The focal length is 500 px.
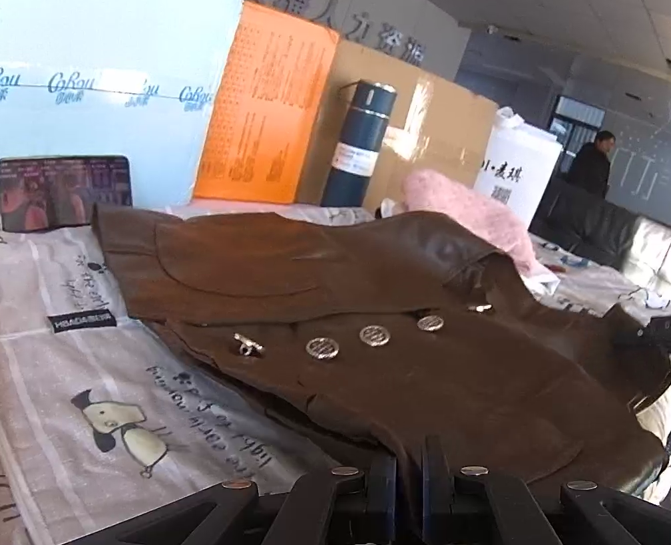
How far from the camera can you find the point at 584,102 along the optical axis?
5022 mm

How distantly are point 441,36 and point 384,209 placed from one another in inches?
209.76

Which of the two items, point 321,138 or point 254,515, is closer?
point 254,515

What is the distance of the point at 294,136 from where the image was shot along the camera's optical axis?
0.748 metres

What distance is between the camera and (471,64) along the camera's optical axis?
5614 millimetres

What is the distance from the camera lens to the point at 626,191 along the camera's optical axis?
15.677ft

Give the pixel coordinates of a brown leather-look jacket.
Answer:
[387, 296]

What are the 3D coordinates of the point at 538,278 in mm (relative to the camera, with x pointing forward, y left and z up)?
(656, -284, -5)

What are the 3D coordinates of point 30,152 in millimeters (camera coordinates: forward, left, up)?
(410, 302, 123)

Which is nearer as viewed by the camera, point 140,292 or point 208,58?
point 140,292

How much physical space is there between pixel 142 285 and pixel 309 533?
288mm

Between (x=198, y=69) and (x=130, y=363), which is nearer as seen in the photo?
(x=130, y=363)

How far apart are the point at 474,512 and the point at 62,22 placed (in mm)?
510

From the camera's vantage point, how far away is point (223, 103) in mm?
658

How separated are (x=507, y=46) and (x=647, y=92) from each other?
1.749 m

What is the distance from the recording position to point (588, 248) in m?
1.949

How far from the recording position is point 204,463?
205 mm

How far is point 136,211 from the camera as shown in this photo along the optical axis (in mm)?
435
